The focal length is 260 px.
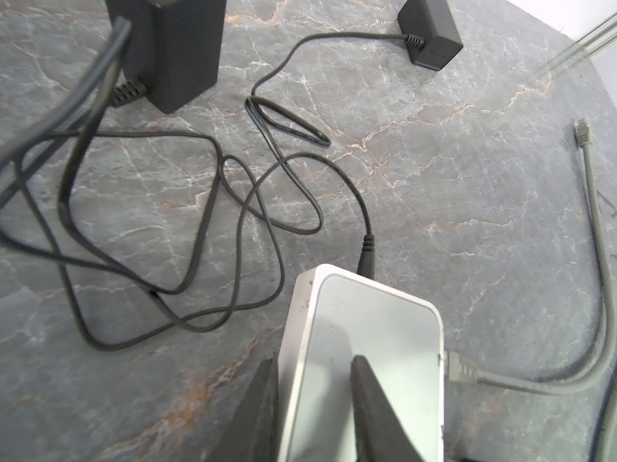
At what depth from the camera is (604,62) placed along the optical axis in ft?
1.661

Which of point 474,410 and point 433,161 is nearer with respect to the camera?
point 474,410

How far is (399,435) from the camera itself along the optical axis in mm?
66

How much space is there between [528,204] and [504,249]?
67mm

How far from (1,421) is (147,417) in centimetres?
3.7

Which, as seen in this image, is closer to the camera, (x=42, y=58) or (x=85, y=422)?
(x=85, y=422)

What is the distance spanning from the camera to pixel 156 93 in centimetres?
11.1

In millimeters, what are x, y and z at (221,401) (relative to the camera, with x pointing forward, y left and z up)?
(99, 33, -60)

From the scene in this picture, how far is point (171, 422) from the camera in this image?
3.60 inches

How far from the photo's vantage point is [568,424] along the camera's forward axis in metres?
0.175

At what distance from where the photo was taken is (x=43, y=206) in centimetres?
9.2

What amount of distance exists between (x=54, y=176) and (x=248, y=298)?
0.275ft

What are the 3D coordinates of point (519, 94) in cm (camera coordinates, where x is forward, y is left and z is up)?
(28.9, -23.6, 14.3)

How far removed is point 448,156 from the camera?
7.93 inches

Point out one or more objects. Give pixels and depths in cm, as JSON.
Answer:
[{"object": "black power brick", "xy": [174, 52], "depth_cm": 9.5}, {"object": "smaller black adapter", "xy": [430, 35], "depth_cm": 19.6}, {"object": "white switch", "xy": [375, 320], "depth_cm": 10.7}]

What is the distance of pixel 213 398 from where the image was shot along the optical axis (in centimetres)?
9.8

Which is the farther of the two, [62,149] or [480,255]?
[480,255]

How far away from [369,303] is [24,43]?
0.558 feet
